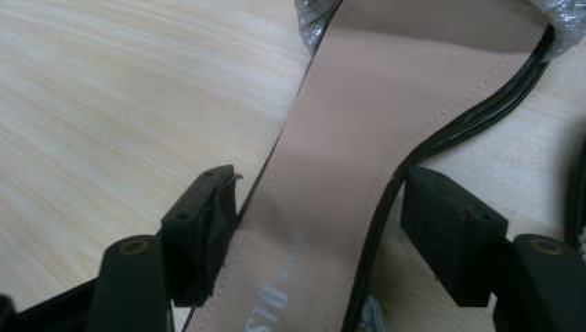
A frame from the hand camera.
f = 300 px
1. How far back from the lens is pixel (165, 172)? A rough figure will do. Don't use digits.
One hundred eighty millimetres.
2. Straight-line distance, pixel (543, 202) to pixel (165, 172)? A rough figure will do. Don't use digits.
One hundred eighty-three millimetres.
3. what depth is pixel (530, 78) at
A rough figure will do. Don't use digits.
One hundred twelve millimetres.
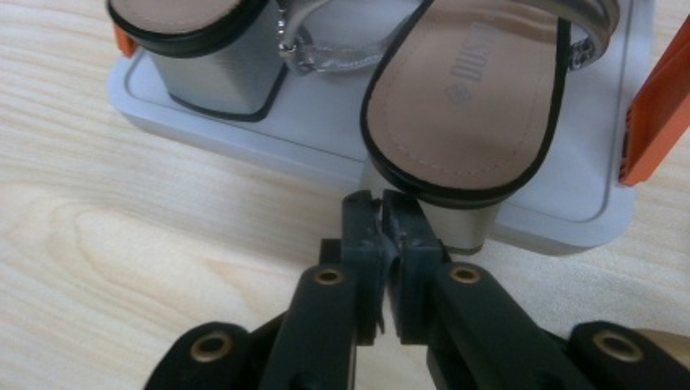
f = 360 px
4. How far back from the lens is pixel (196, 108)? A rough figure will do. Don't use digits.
One hundred sixty-five millimetres.
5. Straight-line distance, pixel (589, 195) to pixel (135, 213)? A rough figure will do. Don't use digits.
One hundred ninety-three millimetres.
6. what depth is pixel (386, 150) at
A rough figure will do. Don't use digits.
Ninety-one millimetres.
